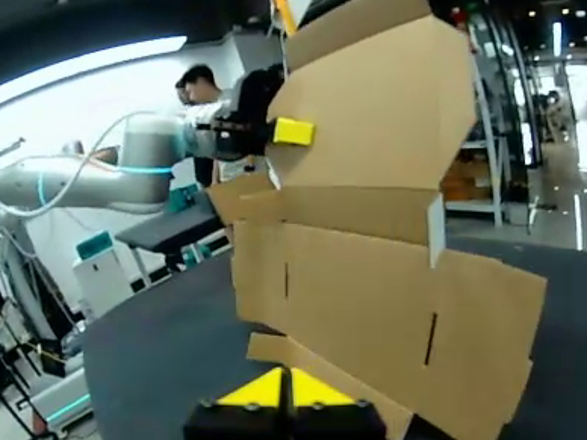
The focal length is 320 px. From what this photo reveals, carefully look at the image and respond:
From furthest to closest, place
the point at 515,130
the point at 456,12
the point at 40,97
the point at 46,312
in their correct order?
the point at 40,97 > the point at 515,130 > the point at 456,12 > the point at 46,312

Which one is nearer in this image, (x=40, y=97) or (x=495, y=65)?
(x=495, y=65)

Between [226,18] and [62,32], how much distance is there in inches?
76.12

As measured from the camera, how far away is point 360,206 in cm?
26.1

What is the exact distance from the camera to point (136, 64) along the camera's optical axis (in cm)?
289.4

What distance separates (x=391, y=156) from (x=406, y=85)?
57mm

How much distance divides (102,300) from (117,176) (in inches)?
101.14

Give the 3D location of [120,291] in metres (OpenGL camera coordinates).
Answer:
(-1.587, -0.625, -2.540)

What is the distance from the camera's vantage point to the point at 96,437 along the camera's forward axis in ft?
3.587

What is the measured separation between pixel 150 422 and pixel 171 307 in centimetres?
34.2

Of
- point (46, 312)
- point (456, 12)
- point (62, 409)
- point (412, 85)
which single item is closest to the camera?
point (412, 85)

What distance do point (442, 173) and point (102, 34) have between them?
366.4 cm

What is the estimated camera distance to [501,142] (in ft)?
7.189

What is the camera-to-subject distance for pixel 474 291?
180mm

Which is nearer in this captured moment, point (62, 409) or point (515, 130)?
point (62, 409)

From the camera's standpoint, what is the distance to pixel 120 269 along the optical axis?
2537 mm

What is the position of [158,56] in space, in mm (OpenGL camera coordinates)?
(-1507, 1904, -3038)

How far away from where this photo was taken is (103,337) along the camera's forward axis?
556mm

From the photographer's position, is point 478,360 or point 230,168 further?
point 230,168

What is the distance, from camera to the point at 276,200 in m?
0.359

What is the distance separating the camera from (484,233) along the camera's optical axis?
2180 mm

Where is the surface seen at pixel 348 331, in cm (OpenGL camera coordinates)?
(5.3, -10.4, -28.2)

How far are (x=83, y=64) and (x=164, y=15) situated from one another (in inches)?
43.16
